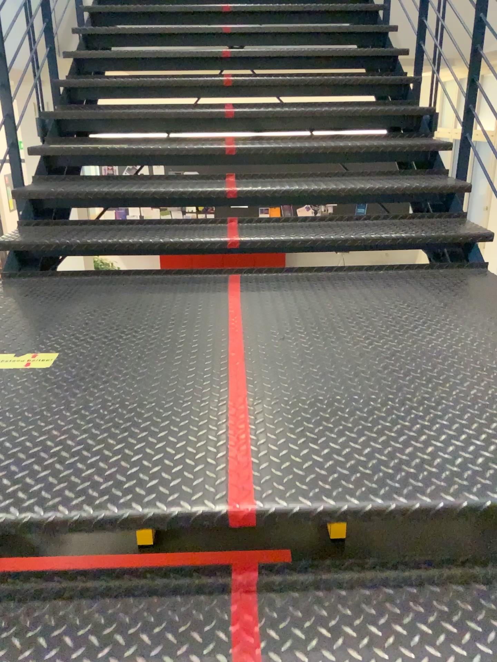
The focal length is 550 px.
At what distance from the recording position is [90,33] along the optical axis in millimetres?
3656

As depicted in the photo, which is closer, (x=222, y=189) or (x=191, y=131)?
(x=222, y=189)

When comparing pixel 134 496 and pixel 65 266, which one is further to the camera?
pixel 65 266

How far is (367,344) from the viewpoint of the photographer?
167cm

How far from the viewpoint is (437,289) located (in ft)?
7.12

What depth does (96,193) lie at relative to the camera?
8.93ft

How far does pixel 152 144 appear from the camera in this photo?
2973 millimetres

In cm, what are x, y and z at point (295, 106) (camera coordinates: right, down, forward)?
(29, -131, 330)

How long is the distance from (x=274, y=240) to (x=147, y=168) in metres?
0.86

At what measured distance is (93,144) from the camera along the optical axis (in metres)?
2.86

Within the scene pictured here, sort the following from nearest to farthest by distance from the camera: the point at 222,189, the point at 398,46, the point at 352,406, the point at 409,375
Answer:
the point at 352,406
the point at 409,375
the point at 222,189
the point at 398,46

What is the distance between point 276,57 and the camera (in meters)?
3.67

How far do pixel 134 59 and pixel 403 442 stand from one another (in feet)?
10.8

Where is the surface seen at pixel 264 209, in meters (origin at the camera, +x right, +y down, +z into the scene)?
(0.08, -0.56, 2.69)

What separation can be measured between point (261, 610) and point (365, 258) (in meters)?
1.75

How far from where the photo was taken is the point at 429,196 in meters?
2.81

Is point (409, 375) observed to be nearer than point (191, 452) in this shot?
No

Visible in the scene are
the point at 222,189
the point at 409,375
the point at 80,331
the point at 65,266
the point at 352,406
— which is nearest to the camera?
the point at 352,406

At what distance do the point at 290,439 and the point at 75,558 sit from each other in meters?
0.49

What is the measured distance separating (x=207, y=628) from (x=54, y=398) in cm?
68

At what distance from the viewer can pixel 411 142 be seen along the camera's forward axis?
298cm

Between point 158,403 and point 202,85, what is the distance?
2.70m

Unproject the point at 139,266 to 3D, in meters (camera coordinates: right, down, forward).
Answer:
(-0.48, -0.26, 2.47)
